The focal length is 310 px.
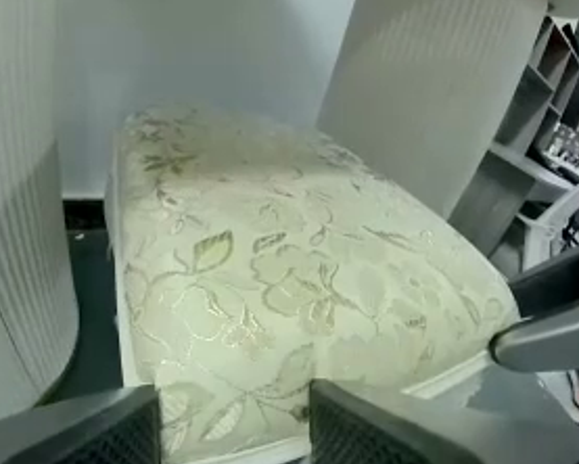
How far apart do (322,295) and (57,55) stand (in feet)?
2.330

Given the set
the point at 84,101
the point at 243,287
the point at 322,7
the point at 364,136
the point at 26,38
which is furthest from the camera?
the point at 322,7

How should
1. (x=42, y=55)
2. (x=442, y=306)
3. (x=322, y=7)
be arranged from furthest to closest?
1. (x=322, y=7)
2. (x=42, y=55)
3. (x=442, y=306)

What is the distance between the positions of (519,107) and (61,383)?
1.896 metres

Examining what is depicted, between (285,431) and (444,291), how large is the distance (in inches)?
4.20

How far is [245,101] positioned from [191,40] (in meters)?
0.201

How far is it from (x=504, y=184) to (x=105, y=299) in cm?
117.9

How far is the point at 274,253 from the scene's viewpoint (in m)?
0.137

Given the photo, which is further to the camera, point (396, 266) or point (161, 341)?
point (396, 266)

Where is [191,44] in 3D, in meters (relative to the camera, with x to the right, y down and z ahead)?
(-0.206, -0.416, 0.609)

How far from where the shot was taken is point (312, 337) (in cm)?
11.9

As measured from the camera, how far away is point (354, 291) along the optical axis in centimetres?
13.8

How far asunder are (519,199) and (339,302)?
105.6 cm

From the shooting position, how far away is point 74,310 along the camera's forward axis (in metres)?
0.483

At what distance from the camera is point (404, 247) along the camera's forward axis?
17.0cm

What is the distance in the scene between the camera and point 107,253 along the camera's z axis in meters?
0.697

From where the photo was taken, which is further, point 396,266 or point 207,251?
point 396,266

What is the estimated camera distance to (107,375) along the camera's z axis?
474mm

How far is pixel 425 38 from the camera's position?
1.242 ft

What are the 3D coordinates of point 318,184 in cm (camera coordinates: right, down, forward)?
(1.9, -3.0, 19.9)

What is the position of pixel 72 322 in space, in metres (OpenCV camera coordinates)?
(-0.377, 0.164, 0.461)

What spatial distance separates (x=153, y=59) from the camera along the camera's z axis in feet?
1.935

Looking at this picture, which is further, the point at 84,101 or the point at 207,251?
the point at 84,101
